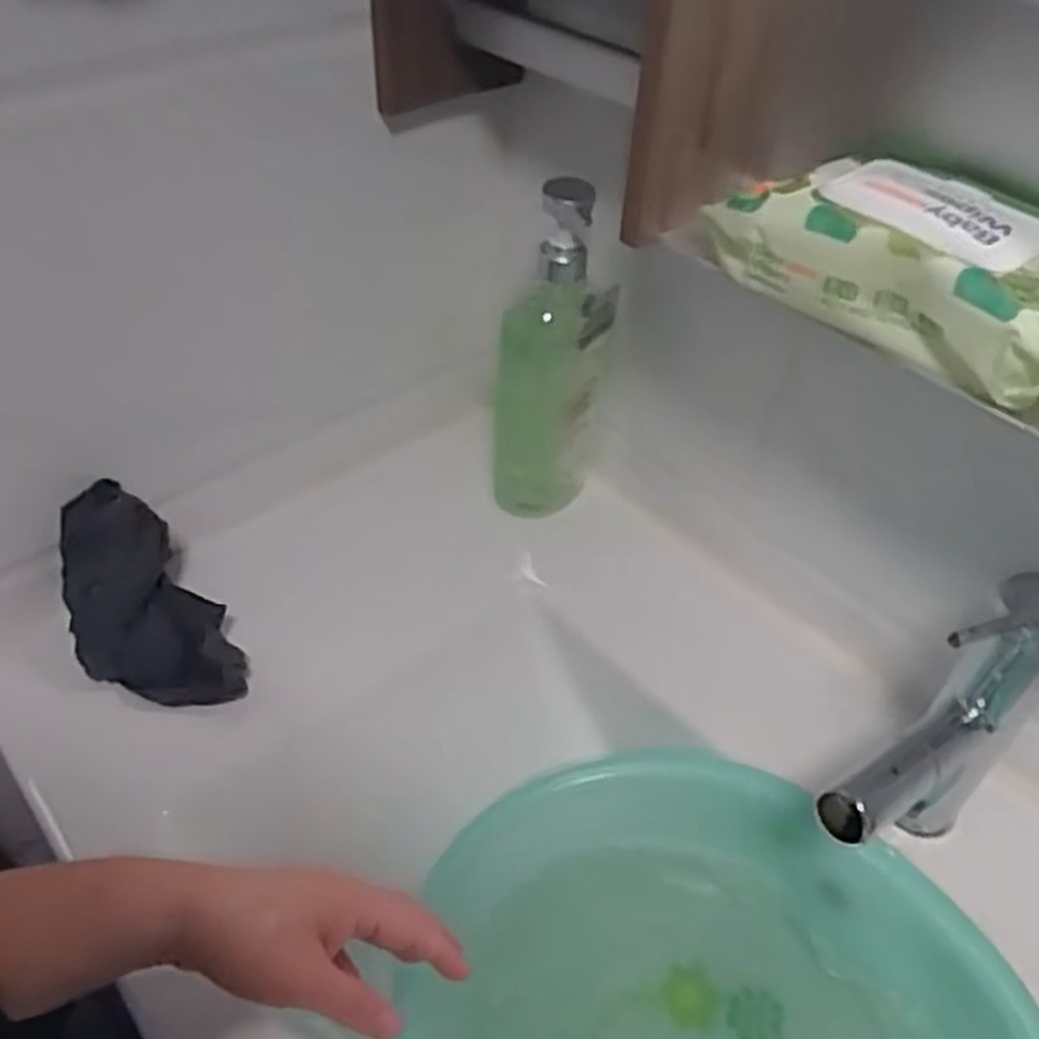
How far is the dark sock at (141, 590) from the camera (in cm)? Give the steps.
Endpoints: (83, 490), (231, 701)
Physical span ~ 18.2 cm
Span in pixels = sqrt((231 - 83)**2 + (701 - 490)**2) = 258 px
Focal length ~ 920 px
Depth = focal length * physical span / span in pixels = 920 * 18.2 / 258 = 64.9 cm
